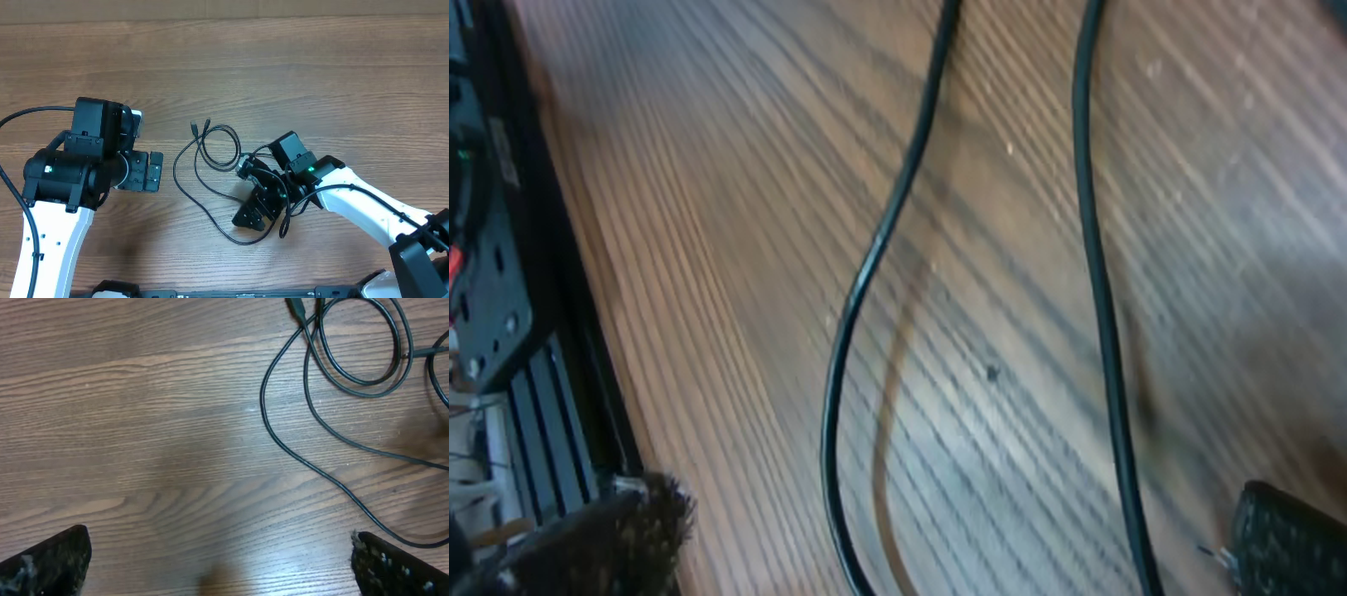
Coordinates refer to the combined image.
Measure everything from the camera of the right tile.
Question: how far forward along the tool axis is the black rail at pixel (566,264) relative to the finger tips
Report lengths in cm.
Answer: 18.1 centimetres

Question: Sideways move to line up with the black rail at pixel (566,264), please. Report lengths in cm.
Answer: 19.9 centimetres left

